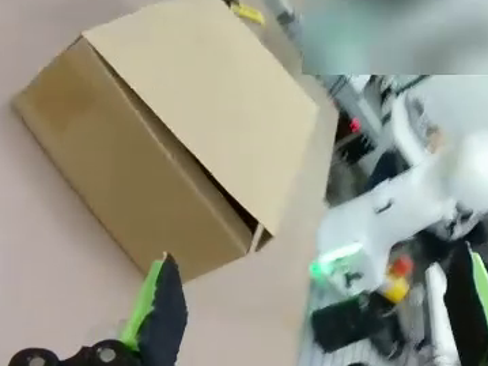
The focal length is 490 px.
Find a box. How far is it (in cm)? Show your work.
Location: (169, 117)
Opposite edges: (93, 28), (269, 235)
Size in the image = sqrt((269 - 93)**2 + (235 - 28)**2) = 272 px
Actual size ~ 18.2 cm
Depth = focal length * actual size / size in the image = 490 * 18.2 / 272 = 32.8 cm
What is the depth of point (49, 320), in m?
0.259
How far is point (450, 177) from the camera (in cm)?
81.4
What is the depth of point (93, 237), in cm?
32.7
